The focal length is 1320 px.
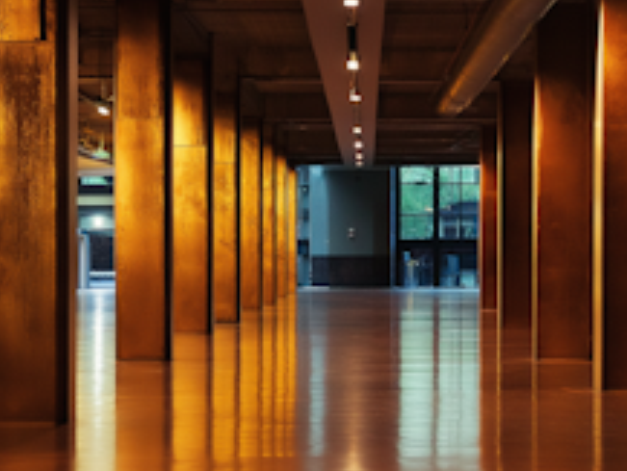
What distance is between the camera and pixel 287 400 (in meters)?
13.5

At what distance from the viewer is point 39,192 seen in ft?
40.5

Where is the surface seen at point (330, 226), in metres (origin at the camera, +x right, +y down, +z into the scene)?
(0.77, -0.36, 57.80)

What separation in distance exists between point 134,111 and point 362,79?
487 cm

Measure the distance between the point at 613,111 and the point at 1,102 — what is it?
6729 millimetres

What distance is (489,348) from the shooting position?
21166 millimetres

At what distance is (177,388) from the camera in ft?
48.5

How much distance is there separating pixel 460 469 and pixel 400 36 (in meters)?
15.7

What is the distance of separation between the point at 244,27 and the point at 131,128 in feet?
18.4

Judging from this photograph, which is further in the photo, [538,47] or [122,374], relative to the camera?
[538,47]

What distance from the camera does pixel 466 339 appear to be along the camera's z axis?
23204mm

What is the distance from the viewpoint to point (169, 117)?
62.8 feet

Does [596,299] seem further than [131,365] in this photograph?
No

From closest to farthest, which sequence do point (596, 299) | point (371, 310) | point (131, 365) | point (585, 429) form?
1. point (585, 429)
2. point (596, 299)
3. point (131, 365)
4. point (371, 310)

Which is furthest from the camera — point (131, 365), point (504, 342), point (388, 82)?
point (388, 82)

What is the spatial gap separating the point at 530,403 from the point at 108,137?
26678 mm

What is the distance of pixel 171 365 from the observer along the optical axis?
17.9m

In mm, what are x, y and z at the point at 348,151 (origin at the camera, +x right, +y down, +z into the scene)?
(1052, -2506, 39771)

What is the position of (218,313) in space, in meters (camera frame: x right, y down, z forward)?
(-2.16, 1.78, 29.98)

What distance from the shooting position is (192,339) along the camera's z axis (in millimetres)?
22963

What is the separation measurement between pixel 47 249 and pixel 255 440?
120 inches

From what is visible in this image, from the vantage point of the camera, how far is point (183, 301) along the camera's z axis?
24.2m

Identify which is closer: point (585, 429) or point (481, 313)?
point (585, 429)
